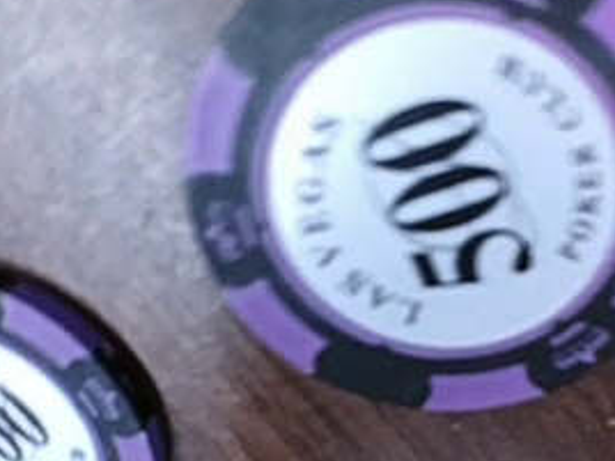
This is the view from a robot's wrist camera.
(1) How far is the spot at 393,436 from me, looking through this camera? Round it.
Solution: approximately 8 cm
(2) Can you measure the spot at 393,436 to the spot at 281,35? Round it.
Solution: approximately 4 cm
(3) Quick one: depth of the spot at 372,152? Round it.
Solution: approximately 6 cm
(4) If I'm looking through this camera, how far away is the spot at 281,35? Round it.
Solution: approximately 5 cm
